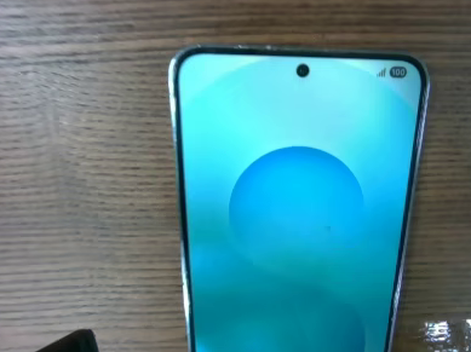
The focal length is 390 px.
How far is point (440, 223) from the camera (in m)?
0.138
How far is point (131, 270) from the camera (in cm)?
13.3
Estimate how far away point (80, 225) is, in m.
0.126
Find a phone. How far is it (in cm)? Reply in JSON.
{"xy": [298, 120], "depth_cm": 11.7}
